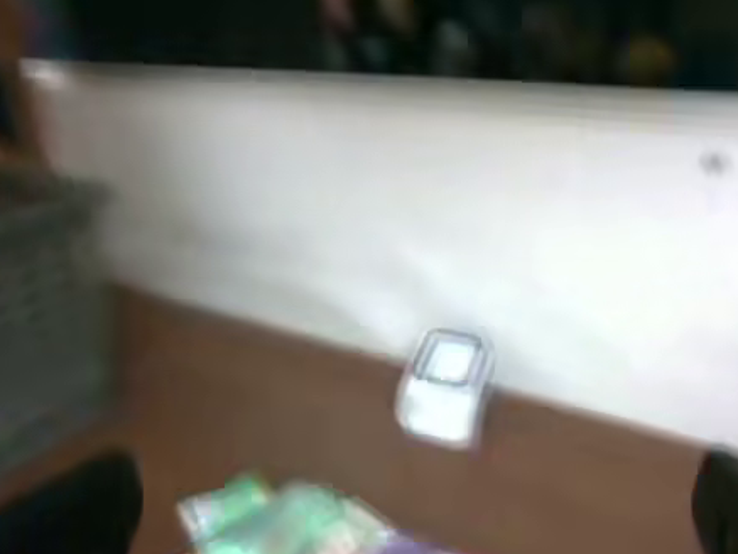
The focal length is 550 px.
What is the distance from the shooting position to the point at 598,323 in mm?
645

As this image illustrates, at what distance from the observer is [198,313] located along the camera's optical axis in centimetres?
92.6

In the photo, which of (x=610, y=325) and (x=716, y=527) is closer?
(x=716, y=527)

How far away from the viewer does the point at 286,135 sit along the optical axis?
76.6 centimetres

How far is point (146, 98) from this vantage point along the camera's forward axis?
868mm

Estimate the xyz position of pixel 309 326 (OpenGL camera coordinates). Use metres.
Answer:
(-0.092, -0.080, -0.886)

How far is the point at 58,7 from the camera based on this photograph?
895mm

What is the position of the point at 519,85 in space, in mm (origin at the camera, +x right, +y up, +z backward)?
(165, 209, -587)

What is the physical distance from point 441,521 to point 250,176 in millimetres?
544

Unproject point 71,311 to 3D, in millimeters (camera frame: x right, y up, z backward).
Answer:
(-330, -39, -633)

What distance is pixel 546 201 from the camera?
2.030 feet

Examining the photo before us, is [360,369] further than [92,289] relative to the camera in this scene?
Yes

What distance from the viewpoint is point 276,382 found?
29.19 inches

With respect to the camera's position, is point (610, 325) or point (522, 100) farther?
point (610, 325)

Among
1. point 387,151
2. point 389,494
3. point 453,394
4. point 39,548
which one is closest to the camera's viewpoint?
point 39,548

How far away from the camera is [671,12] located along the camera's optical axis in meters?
0.497

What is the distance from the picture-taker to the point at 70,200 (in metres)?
0.593

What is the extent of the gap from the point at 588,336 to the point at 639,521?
21.8 centimetres

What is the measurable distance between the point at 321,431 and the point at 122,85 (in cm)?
62.9

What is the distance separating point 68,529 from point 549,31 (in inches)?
23.84

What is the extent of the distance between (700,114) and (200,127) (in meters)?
0.663

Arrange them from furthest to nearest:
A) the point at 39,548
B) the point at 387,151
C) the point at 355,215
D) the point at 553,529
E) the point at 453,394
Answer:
the point at 355,215, the point at 387,151, the point at 453,394, the point at 553,529, the point at 39,548

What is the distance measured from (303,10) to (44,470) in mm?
606
